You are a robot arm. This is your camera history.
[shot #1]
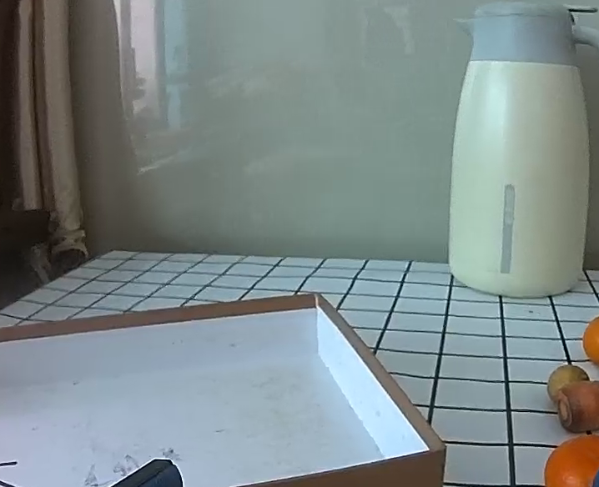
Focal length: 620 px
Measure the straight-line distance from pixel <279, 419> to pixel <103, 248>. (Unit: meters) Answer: 0.536
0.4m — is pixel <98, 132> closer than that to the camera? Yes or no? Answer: No.
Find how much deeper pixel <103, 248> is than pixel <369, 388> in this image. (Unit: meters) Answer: 0.490
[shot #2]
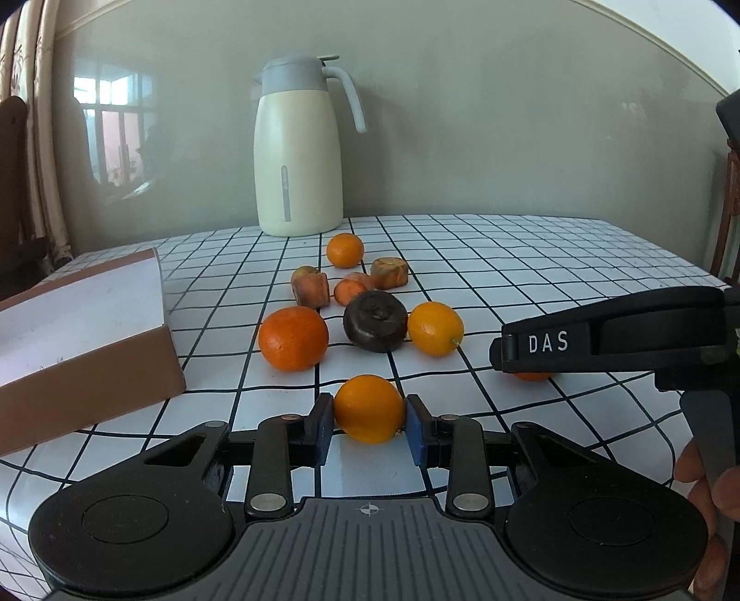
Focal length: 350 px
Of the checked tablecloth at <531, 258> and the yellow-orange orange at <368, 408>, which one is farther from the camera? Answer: checked tablecloth
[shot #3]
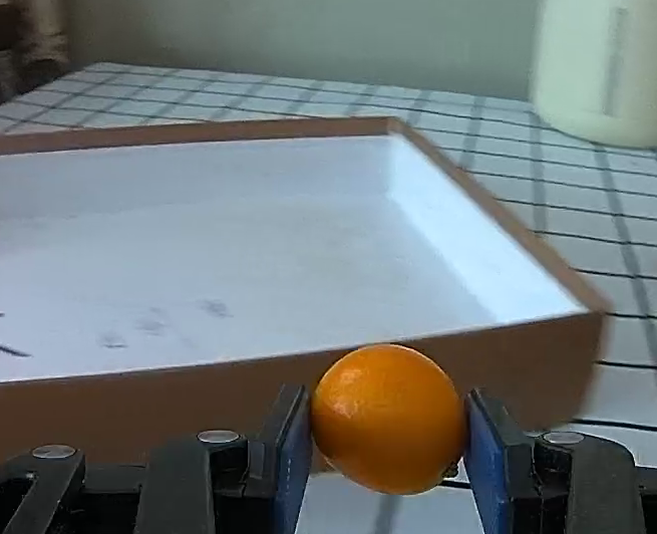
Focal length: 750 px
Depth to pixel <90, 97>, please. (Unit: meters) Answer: 0.592
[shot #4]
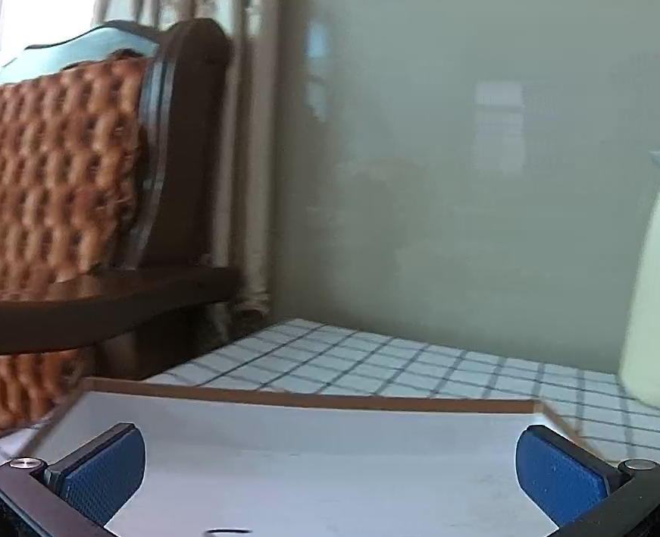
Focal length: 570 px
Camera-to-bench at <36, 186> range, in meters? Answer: 0.707
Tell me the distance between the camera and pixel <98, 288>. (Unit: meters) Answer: 0.543
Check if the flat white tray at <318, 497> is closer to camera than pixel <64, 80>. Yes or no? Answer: Yes.
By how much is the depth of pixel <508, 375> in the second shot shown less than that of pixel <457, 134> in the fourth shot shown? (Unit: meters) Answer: 0.487
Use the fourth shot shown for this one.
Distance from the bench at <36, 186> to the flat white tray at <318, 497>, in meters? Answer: 0.609
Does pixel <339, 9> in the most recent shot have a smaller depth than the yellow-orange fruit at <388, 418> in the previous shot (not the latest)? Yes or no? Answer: No.
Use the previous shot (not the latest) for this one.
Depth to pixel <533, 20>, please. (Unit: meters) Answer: 0.626
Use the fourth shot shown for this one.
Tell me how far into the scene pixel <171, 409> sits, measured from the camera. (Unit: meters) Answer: 0.375
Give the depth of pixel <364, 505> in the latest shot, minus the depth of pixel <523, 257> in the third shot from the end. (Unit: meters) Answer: -0.072
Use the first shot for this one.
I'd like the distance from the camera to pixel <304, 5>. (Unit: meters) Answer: 0.677
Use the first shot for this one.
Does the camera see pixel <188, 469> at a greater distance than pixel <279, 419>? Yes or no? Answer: No.
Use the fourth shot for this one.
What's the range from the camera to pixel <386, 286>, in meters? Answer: 0.741
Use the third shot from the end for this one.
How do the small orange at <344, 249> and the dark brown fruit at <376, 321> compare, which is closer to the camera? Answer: dark brown fruit
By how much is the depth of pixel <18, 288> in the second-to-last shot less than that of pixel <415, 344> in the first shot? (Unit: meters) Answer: 0.144
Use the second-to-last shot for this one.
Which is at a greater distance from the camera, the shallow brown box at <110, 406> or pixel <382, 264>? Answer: pixel <382, 264>
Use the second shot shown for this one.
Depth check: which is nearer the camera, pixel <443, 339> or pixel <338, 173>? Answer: pixel <443, 339>
